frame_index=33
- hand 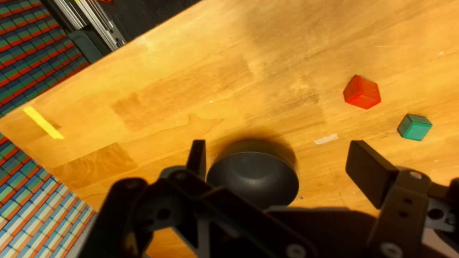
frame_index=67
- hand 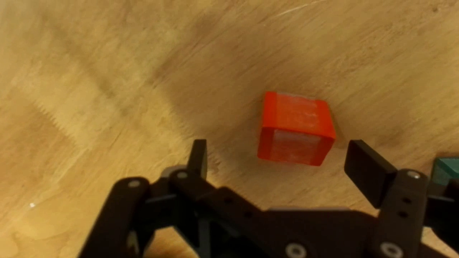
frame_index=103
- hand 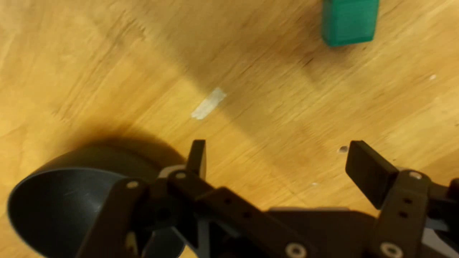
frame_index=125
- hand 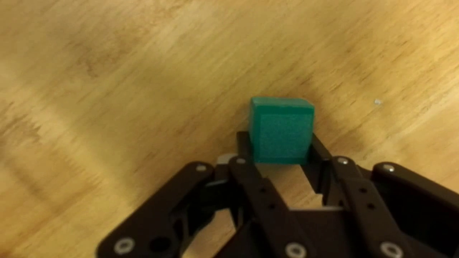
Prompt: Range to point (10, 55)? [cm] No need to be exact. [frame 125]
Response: 15cm

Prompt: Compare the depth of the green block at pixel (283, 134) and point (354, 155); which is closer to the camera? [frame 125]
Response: The green block at pixel (283, 134)

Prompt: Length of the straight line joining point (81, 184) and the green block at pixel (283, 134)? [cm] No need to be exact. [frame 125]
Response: 13cm

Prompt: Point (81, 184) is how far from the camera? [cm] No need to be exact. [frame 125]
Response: 17cm

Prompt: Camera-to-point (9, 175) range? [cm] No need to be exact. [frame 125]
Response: 17cm

